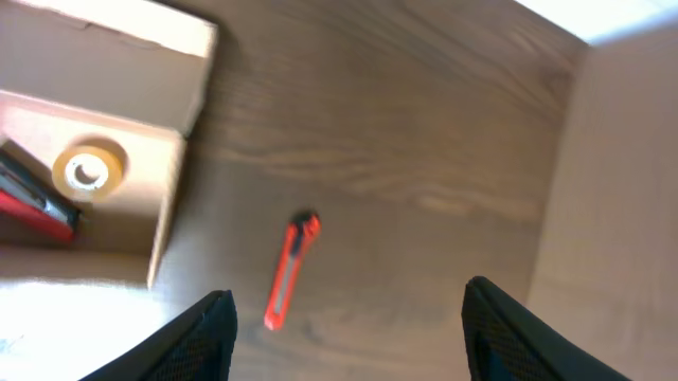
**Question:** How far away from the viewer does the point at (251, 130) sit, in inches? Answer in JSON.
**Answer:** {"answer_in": 16.2}

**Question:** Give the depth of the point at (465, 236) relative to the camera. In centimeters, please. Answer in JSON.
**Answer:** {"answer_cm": 54.1}

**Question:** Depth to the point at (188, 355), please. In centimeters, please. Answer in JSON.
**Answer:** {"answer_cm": 6.8}

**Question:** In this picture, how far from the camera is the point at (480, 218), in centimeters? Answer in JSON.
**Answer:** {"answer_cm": 55.0}

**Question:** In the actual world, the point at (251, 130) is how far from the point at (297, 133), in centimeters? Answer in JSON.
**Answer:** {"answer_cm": 5.6}

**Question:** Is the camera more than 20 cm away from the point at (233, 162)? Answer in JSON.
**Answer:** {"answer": true}

